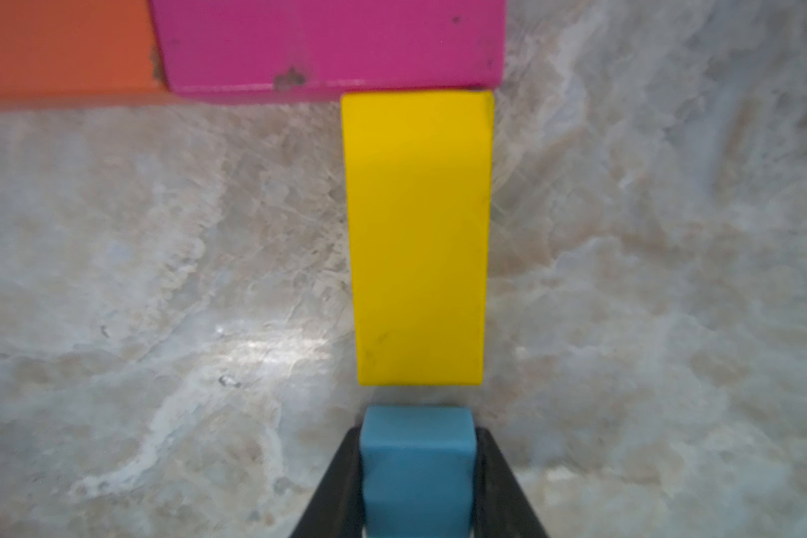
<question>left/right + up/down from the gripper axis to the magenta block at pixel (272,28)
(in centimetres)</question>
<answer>2.9 centimetres to the left and 9.5 centimetres up.</answer>
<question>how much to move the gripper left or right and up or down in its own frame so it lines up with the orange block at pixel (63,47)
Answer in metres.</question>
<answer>0.067 metres to the left and 0.093 metres up.</answer>
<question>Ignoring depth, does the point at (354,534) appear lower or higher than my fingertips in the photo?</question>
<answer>Lower.</answer>
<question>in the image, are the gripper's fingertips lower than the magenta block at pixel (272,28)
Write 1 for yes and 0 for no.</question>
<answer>1.</answer>
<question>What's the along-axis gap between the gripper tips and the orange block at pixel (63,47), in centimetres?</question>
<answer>About 0.8 centimetres.</answer>
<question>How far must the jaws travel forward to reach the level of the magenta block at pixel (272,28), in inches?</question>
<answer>About 0.4 inches.</answer>
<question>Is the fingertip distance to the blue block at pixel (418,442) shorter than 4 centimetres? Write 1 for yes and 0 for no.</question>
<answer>1</answer>
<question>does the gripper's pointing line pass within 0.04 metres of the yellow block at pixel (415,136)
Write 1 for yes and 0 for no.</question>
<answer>0</answer>
